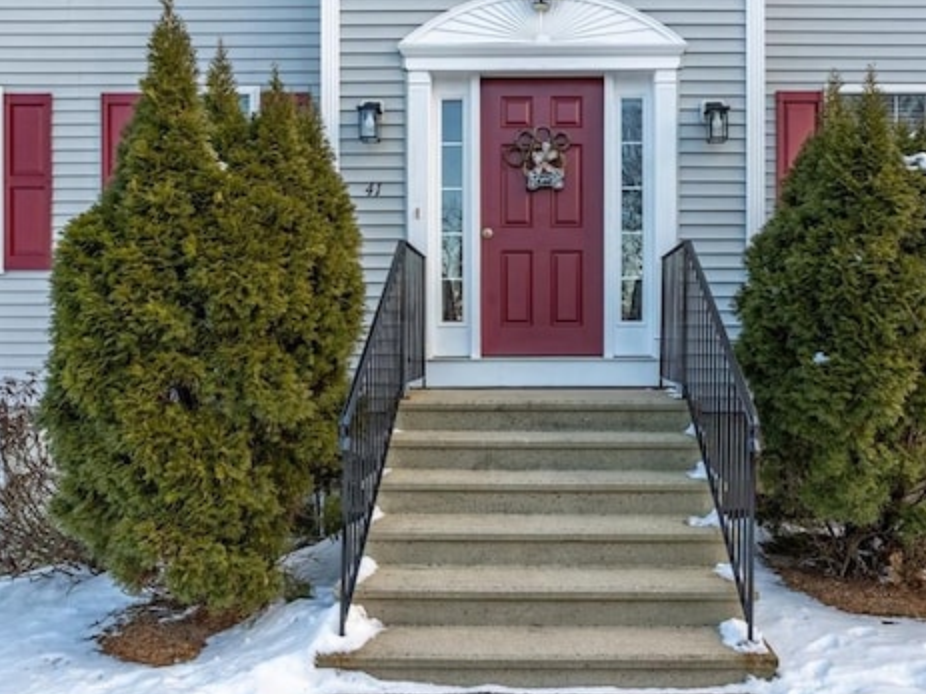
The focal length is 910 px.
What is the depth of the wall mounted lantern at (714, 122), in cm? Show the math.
Opposite edges: (716, 100), (714, 144)
Actual size ~ 26.8 cm
Apparent size = sqrt((716 - 714)**2 + (144 - 100)**2) = 44 px
Distance from the camera = focal length * actual size / apparent size = 910 * 26.8 / 44 = 554.3 cm
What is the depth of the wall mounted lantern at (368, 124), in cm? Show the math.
Opposite edges: (369, 100), (369, 143)
Actual size ~ 26.3 cm
Apparent size = 143 - 100 = 43 px
Distance from the camera = focal length * actual size / apparent size = 910 * 26.3 / 43 = 556.6 cm
